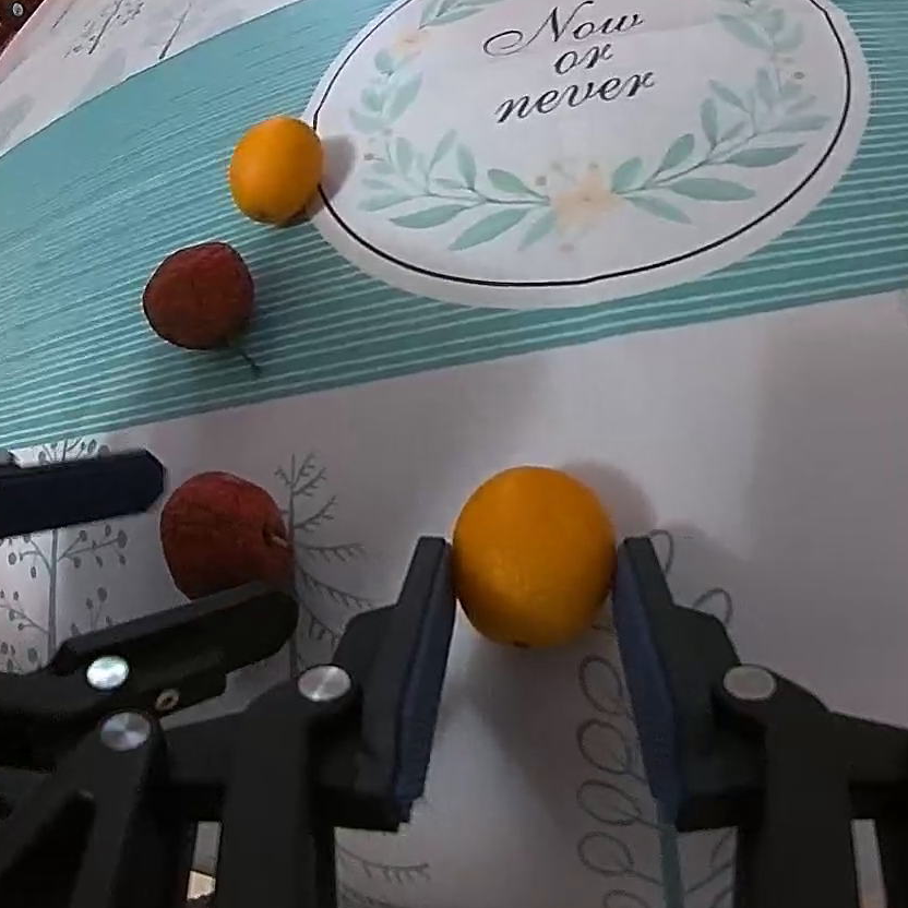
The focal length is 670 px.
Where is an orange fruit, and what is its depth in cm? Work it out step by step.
Location: (533, 539)
Edge pixels: (533, 466), (533, 646)
Size in pixels = 646 - 466 = 180 px
Actual size: about 3.3 cm
Distance = focal length * actual size / size in pixels = 670 * 3.3 / 180 = 12.3 cm
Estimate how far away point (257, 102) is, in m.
0.250
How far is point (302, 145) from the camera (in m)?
0.195
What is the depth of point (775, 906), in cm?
4.3
